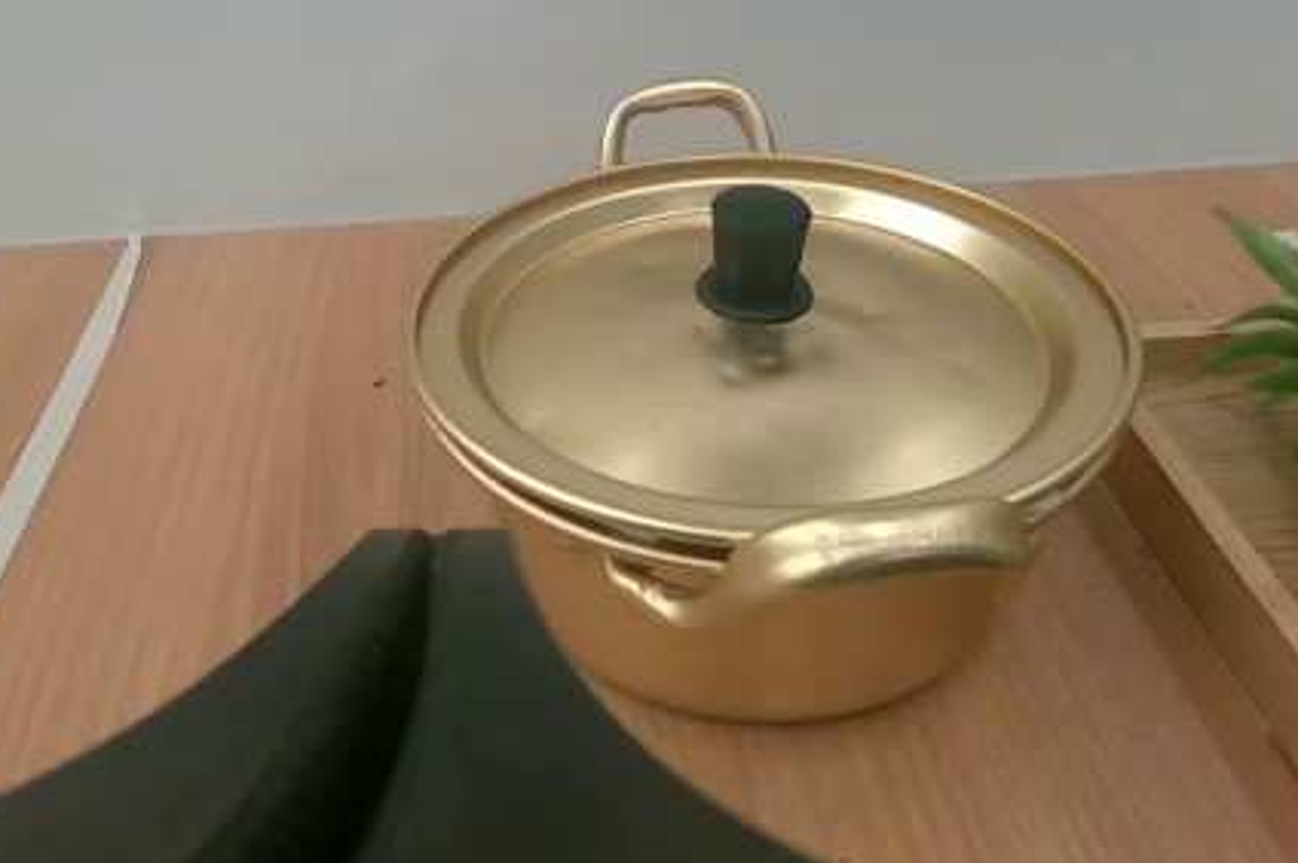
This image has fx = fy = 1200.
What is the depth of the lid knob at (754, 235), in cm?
28.0
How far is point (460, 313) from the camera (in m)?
0.295
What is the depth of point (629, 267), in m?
0.310
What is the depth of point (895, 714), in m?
0.272
